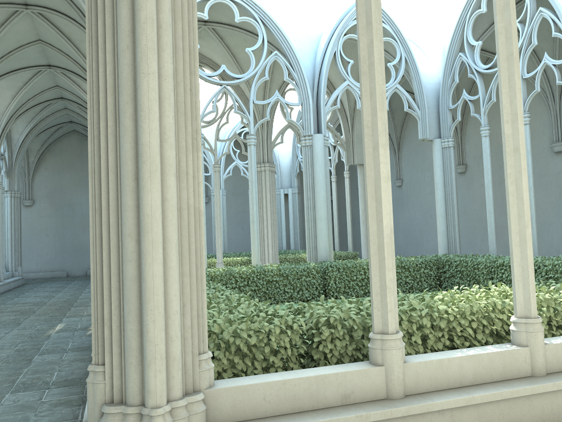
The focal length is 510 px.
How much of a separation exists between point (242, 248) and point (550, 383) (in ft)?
86.2

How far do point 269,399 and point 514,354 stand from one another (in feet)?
6.53

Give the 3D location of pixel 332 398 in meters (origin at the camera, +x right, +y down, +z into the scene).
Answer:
(0.35, 1.27, 3.44)

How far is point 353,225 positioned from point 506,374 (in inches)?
990

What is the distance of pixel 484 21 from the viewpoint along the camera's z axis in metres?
13.4

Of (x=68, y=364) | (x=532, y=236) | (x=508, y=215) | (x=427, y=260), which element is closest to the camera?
(x=508, y=215)

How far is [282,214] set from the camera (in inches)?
1019

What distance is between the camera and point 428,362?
3.69 m

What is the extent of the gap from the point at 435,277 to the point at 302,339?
899 centimetres

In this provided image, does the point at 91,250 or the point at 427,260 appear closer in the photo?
the point at 91,250

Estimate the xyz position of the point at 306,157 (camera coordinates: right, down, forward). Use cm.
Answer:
(65, -133, 1263)

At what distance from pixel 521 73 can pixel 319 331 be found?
970cm

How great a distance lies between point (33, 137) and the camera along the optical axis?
22.8 m

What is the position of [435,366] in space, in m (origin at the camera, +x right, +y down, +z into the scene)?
(1.13, 1.14, 3.70)

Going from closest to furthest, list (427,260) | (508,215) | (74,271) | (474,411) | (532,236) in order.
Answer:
(474,411)
(508,215)
(532,236)
(427,260)
(74,271)

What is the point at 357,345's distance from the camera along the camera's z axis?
13.2 ft

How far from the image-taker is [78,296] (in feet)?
51.7

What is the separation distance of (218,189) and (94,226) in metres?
13.5

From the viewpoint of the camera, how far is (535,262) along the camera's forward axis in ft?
31.6

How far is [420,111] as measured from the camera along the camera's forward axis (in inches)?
539

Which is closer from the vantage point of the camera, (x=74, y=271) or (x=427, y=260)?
(x=427, y=260)

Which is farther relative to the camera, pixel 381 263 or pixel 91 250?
pixel 381 263

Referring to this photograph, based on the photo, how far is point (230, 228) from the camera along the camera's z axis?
29.5 metres
